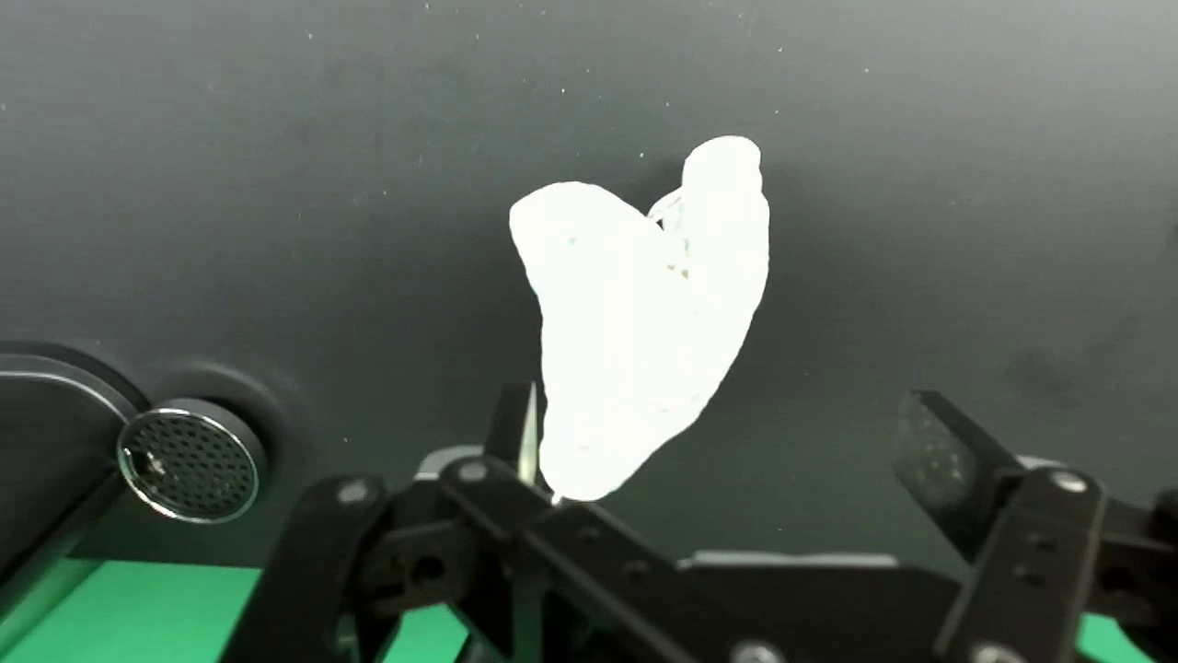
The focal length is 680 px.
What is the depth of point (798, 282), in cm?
42.3
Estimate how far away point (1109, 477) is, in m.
0.49
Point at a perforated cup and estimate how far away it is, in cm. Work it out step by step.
Pixel: (191, 464)
Edge pixels: (117, 442), (262, 478)
Size in pixels = √((262 − 117)² + (478 − 442)²) = 149 px
True size ≈ 9.3 cm
Distance from the camera = focal length × true size / size in pixels = 680 × 9.3 / 149 = 42.4 cm
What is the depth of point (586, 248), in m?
0.27
